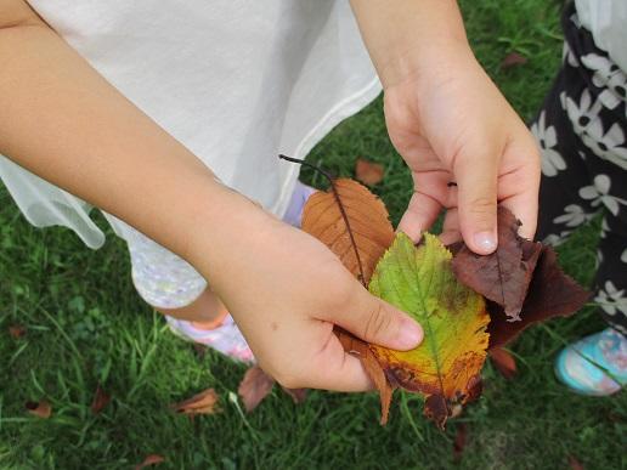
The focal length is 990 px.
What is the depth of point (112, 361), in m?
1.170
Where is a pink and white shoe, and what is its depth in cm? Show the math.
Pixel: (215, 338)
Edge pixels: (165, 318), (254, 356)
Span in pixels = √((254 - 165)² + (356 - 318)²) = 97 px
Physical span ≈ 11.2 cm
Distance = focal length × physical span / span in pixels = 990 × 11.2 / 97 = 114.3 cm
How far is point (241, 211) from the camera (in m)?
0.675
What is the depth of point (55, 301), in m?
1.213
